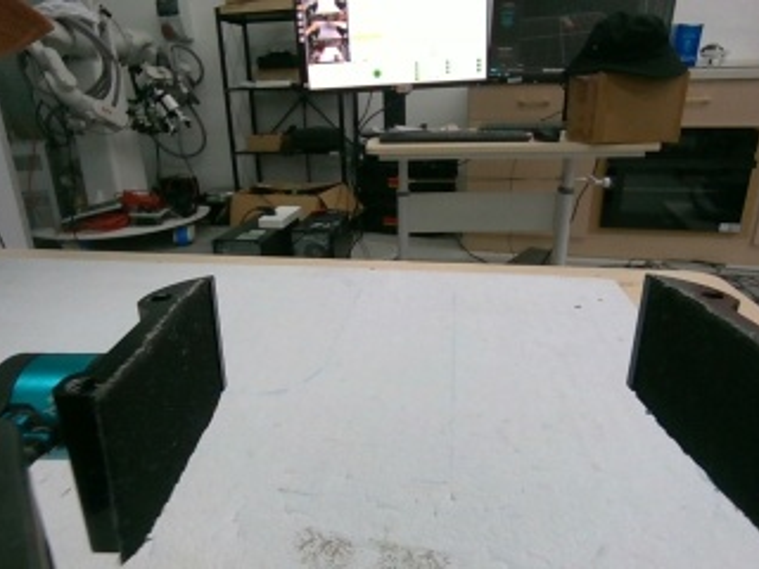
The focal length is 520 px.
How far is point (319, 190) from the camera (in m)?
2.813
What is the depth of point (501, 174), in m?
2.475
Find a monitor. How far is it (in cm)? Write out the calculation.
Location: (373, 41)
Edges: (300, 45), (485, 45)
Size in pixels = 485 - 300 = 185 px
Physical size ≈ 60.3 cm
Depth = focal length · physical size / size in pixels = 520 · 60.3 / 185 = 169.5 cm
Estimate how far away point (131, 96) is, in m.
2.876
